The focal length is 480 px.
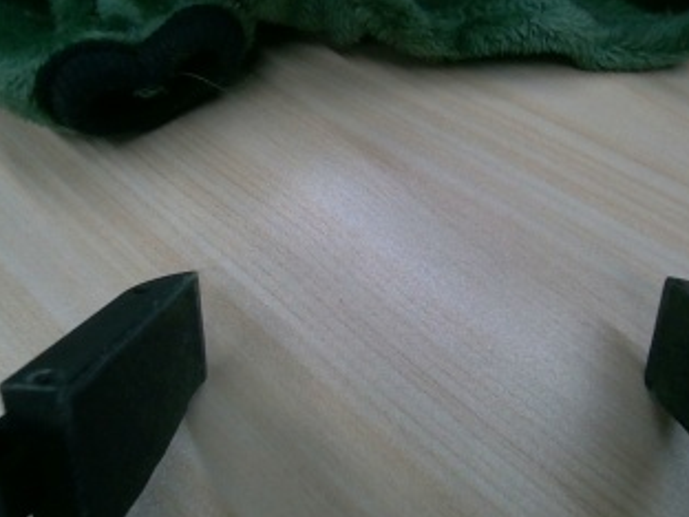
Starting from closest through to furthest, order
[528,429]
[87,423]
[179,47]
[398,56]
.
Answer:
[87,423], [528,429], [179,47], [398,56]

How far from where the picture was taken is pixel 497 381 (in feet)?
0.317

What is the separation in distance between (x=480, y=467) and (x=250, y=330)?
54 millimetres

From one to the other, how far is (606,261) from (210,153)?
10.2 cm

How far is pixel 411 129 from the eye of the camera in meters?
0.127

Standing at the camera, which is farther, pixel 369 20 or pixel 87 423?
pixel 369 20

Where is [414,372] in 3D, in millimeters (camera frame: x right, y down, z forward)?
(15, 24, 99)

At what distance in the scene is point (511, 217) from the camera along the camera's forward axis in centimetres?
11.3

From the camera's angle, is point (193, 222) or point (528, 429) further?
point (193, 222)

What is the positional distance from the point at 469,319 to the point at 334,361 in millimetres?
30

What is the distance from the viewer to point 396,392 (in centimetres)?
9.7

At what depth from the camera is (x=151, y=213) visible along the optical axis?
0.397 feet

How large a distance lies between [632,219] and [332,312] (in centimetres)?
7.5

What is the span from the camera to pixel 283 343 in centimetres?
10.4

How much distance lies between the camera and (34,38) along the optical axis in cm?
12.7

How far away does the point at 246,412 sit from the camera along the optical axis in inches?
3.86

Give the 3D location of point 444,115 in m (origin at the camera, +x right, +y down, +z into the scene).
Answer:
(0.027, -0.039, 0.129)
